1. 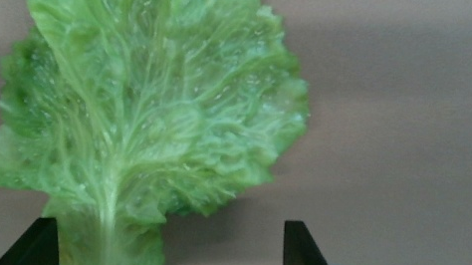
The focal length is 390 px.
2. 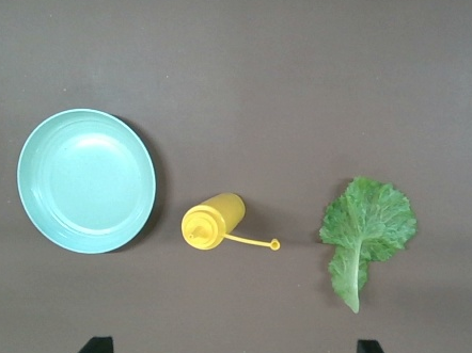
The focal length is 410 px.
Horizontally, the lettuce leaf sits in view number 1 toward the left.
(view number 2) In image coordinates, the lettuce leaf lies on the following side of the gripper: right.
